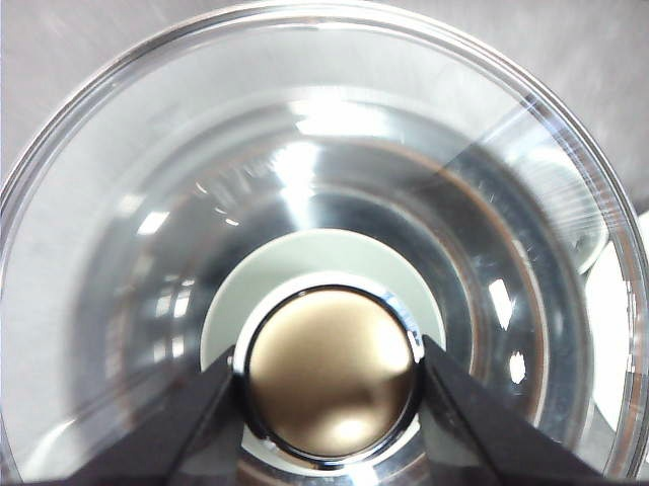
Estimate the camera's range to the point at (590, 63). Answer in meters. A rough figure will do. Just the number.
0.39
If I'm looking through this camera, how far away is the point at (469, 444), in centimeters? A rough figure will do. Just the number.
8
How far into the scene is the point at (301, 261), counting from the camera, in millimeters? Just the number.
131
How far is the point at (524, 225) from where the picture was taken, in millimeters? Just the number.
207
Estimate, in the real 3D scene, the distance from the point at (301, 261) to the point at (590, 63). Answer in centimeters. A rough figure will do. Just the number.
37
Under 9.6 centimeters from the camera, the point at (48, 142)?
no
